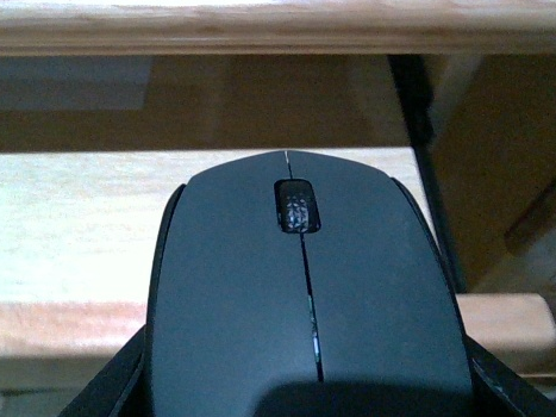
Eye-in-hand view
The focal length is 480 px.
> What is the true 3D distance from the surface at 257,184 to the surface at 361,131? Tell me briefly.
Just about 0.156 meters.
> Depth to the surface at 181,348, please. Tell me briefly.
The surface at 181,348 sits about 0.078 meters away.
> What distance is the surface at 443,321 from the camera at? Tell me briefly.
Roughly 0.085 meters from the viewpoint.
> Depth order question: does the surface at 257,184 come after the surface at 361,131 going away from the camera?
no
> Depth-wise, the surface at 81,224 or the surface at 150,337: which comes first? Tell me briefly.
The surface at 150,337 is nearer.
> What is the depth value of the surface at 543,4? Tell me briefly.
0.188 meters, roughly.
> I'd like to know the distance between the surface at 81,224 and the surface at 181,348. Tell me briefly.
It's about 0.148 meters.
